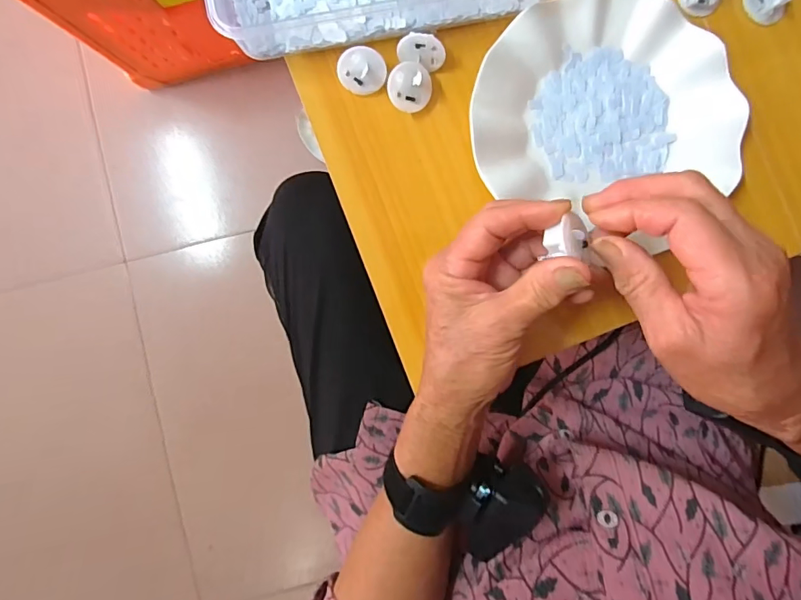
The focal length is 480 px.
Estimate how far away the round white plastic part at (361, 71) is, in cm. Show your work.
Opposite edges: (336, 71), (387, 71)
Actual size ≈ 3.6 cm
Size in the image = 387 - 336 = 51 px
Depth = focal length × actual size / size in the image = 480 × 3.6 / 51 = 33.9 cm
